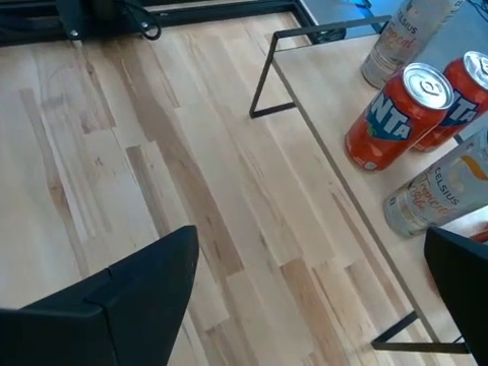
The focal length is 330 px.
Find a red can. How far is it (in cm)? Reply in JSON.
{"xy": [406, 111], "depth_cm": 30.5}
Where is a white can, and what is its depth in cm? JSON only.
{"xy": [421, 15], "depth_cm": 35.6}
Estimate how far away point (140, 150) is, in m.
0.48
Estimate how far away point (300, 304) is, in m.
0.46
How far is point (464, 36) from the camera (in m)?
2.48
